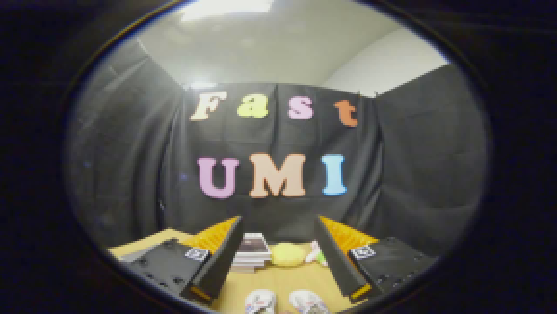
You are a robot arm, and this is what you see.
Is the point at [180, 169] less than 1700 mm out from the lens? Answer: yes
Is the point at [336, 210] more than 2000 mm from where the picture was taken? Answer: no
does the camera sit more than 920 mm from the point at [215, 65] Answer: yes
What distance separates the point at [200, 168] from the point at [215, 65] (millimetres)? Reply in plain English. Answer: That's roughly 2052 mm.
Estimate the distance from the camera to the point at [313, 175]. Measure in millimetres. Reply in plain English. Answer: That's 934 mm.
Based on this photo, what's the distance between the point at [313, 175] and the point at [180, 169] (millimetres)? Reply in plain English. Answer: 950 mm
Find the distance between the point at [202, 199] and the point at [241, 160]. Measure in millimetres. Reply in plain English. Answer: It comes to 423 mm.
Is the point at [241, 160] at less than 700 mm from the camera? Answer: no
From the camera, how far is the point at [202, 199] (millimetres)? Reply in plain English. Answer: Roughly 850 mm.
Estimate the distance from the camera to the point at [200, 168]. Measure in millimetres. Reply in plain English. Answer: Close to 900 mm.
